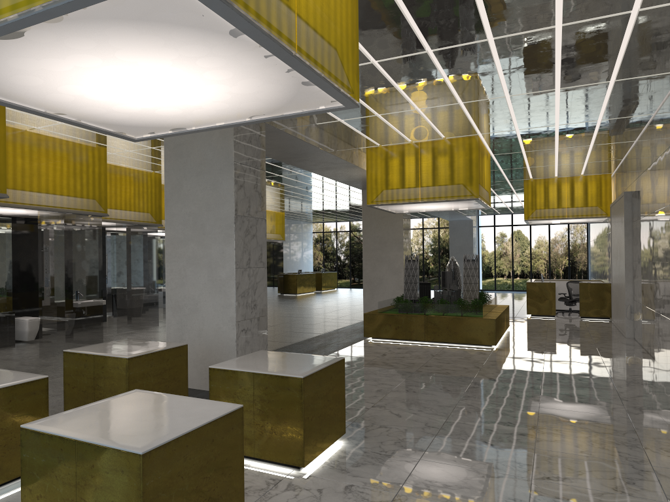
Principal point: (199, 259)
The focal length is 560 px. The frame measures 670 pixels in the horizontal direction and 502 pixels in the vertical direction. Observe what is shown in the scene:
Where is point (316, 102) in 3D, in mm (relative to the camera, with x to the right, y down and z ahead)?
(1224, -1638, 5811)

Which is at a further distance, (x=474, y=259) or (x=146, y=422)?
(x=474, y=259)

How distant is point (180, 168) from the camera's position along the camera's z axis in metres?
11.1

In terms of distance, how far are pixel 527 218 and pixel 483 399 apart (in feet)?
57.0

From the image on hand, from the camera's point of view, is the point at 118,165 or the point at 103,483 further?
the point at 118,165

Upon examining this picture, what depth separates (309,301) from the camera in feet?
110

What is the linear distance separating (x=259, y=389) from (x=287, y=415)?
0.45 m

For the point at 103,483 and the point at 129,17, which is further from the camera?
the point at 103,483

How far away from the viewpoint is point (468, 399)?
9.96 meters

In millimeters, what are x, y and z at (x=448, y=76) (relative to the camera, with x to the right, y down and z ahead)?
(4631, -3401, 10348)

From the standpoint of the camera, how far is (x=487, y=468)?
6.66m

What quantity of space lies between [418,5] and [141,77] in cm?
460

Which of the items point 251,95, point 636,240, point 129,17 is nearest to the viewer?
point 129,17

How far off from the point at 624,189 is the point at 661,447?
50.2ft

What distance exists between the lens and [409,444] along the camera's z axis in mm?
7528

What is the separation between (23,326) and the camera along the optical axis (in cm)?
1696

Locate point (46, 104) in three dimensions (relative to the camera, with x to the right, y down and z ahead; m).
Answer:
(-1.59, -1.62, 5.83)

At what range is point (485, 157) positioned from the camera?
16985mm

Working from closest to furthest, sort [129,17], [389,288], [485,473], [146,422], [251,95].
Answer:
1. [129,17]
2. [146,422]
3. [251,95]
4. [485,473]
5. [389,288]

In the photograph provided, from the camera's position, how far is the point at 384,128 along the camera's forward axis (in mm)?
14436

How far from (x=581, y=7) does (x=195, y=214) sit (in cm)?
673

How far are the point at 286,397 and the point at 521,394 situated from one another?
20.3 ft

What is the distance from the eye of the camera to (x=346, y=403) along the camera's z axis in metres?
9.71
